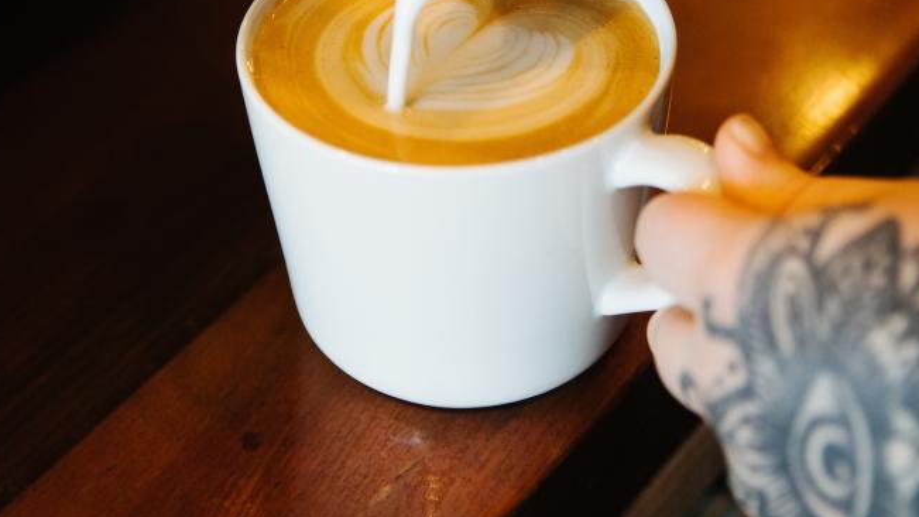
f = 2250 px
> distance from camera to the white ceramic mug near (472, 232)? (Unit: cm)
~50.8 centimetres.
